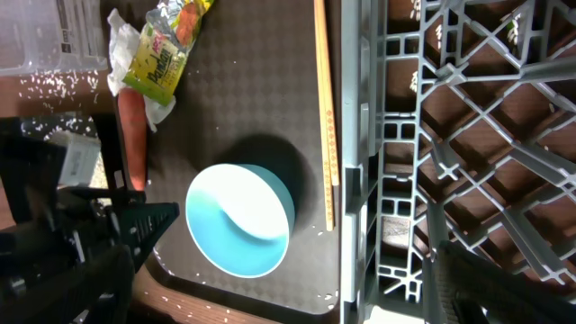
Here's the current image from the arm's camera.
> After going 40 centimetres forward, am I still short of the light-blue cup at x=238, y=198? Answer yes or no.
no
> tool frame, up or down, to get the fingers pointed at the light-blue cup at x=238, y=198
down
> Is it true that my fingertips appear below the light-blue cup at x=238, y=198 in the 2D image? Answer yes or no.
yes
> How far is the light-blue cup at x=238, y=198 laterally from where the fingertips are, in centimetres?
5.2 left
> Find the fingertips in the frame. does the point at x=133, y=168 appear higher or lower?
higher
